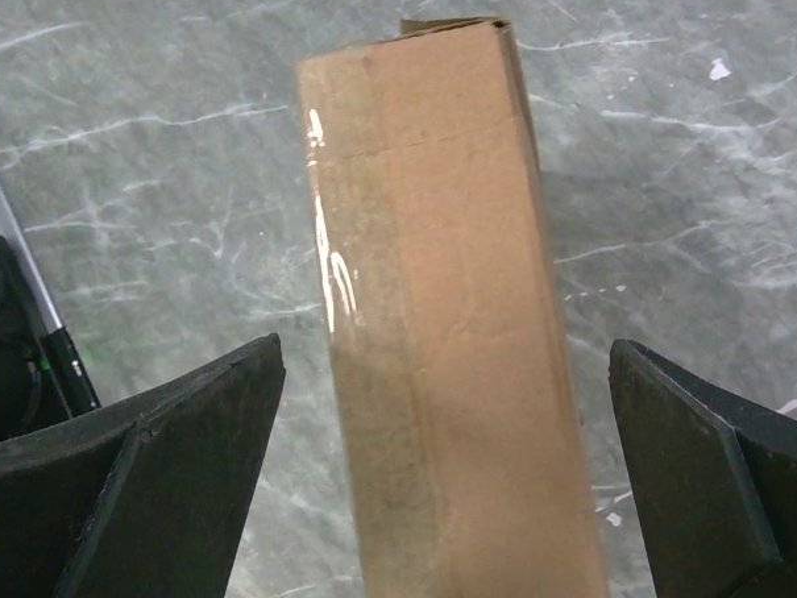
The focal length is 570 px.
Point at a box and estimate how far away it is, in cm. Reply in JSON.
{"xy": [476, 522], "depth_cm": 14.6}
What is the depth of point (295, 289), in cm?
35.2
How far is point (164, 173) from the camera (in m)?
0.372
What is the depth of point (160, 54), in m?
0.378
